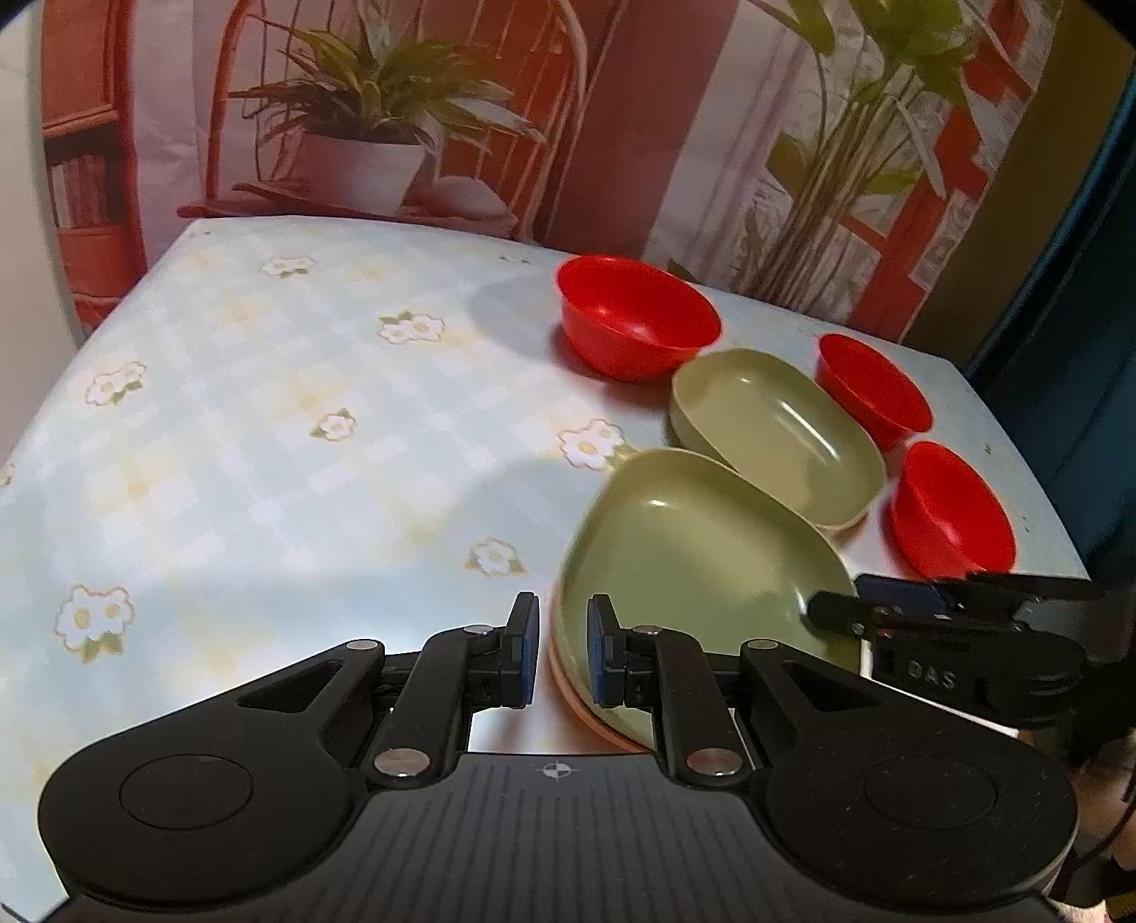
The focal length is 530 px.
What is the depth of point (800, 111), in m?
0.418
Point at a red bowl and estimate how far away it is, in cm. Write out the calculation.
Location: (657, 315)
Edge pixels: (562, 294), (700, 349)
Span in the image = sqrt((700 - 562)^2 + (349 - 294)^2) = 149 px
Real span: about 10.2 cm
Distance from the camera = focal length * real span / span in the image = 530 * 10.2 / 149 = 36.3 cm
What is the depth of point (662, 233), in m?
0.550
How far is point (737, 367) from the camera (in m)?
0.368
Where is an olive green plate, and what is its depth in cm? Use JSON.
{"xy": [743, 408], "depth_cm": 36.2}
